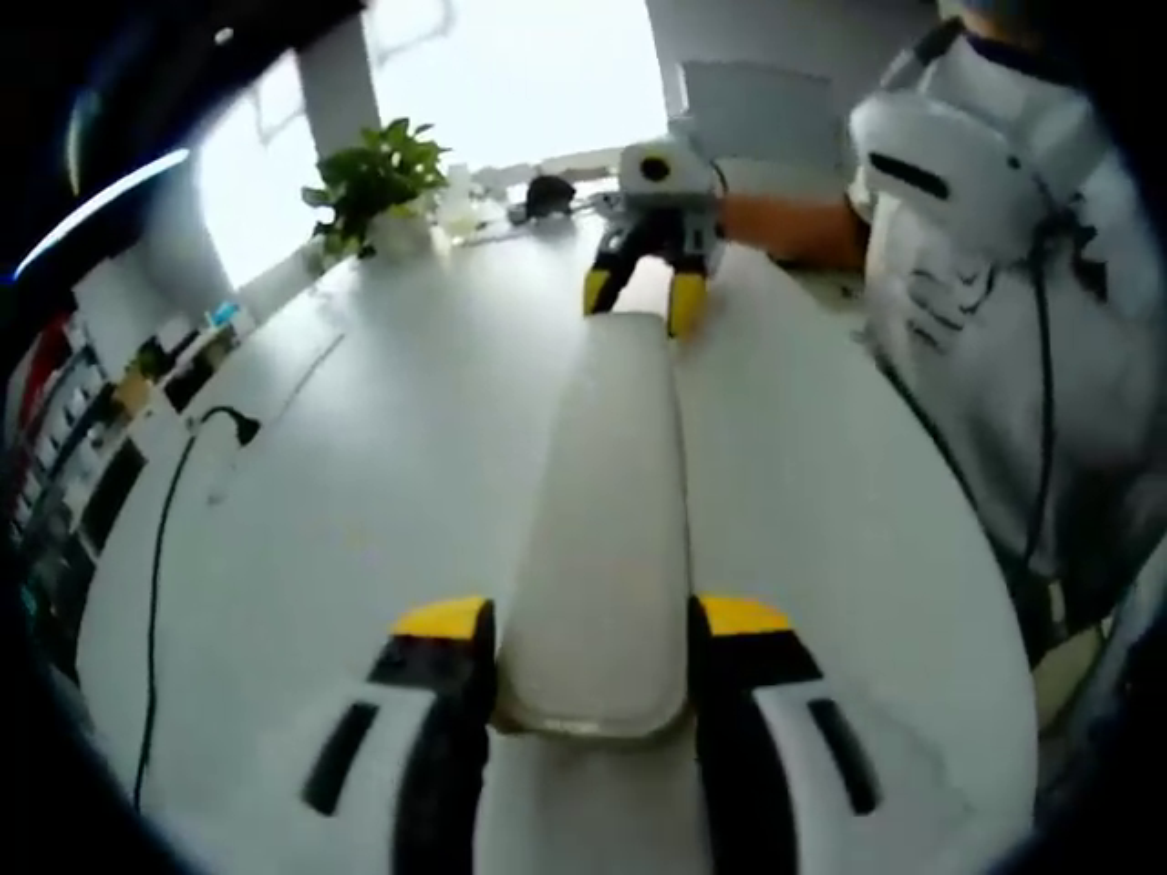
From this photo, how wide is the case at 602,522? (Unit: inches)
2.2 in
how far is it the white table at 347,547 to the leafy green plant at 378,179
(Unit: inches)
33.5 in
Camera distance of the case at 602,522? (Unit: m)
0.137 m
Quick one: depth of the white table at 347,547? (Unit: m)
0.179 m
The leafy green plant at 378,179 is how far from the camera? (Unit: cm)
61.8 cm
